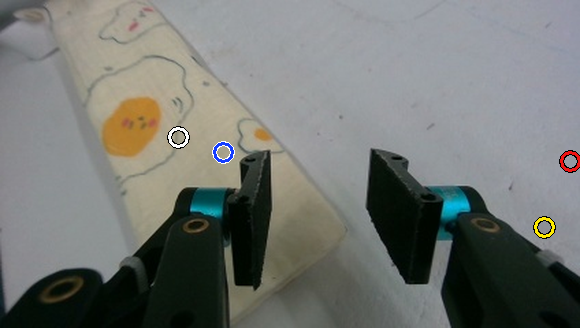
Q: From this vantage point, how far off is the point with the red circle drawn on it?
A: 11.9 centimetres
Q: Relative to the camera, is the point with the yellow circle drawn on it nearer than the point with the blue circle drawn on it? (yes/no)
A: yes
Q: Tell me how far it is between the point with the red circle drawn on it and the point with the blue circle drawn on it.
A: 15.2 centimetres
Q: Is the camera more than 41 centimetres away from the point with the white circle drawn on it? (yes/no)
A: no
